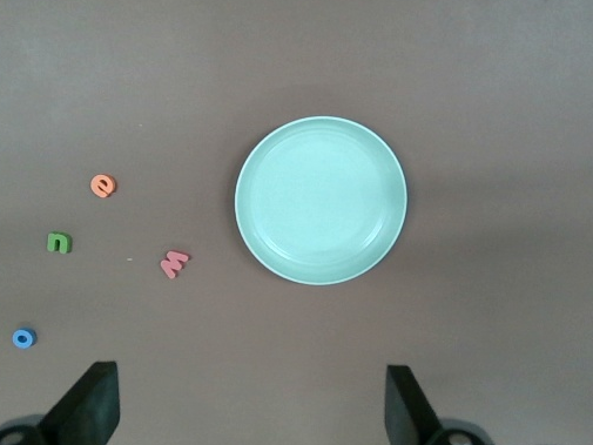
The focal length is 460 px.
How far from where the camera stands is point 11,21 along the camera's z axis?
47.9 centimetres

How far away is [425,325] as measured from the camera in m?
0.60

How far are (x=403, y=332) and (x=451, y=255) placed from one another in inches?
4.67

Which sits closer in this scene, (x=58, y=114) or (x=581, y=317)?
(x=58, y=114)

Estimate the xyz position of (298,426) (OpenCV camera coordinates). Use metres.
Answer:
(0.003, 0.278, 0.624)

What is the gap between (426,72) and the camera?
20.38 inches

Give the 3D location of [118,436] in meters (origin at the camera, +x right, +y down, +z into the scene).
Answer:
(-0.242, 0.290, 0.614)

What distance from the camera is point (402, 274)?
1.894 feet

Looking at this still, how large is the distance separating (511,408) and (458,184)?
1.070 ft

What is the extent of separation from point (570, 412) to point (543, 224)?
27.8 cm

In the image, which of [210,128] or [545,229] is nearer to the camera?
[210,128]

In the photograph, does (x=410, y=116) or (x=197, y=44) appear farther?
(x=410, y=116)

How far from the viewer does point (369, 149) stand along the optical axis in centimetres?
52.4

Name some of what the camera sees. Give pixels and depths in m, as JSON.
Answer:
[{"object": "green plate", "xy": [321, 200], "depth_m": 0.544}]

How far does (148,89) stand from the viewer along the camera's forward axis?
505 mm

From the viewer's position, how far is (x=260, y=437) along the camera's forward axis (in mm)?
625

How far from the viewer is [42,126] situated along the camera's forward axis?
0.51 meters

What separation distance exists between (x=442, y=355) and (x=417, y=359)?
0.109 ft
